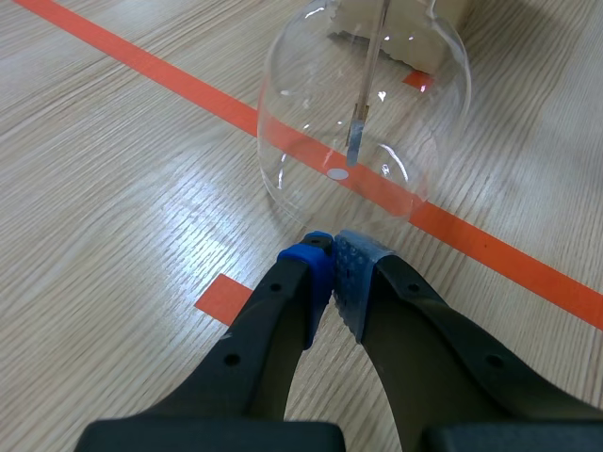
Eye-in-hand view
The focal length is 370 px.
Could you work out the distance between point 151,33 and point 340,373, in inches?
~10.8 in.

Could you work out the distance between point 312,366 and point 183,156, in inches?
~5.4 in.

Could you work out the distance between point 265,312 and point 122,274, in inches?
~4.3 in.

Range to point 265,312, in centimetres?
~9.5 cm.

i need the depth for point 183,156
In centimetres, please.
~21.3 cm.

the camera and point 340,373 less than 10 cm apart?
No.

